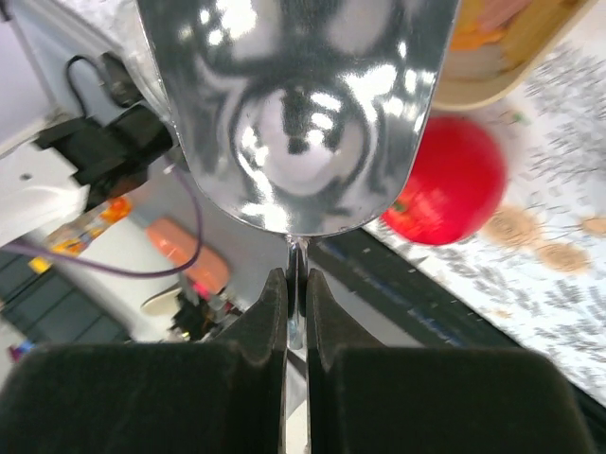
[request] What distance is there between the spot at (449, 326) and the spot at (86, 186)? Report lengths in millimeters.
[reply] approx 404 millimeters
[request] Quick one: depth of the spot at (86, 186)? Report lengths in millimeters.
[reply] The depth is 357 millimeters.
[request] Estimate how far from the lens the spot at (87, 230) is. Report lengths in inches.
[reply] Approximately 29.9 inches.
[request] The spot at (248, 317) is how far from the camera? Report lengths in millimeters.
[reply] 95 millimeters from the camera.
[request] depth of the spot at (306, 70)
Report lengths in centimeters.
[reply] 9.6 centimeters, roughly.
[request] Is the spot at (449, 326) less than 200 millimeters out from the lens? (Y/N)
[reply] N
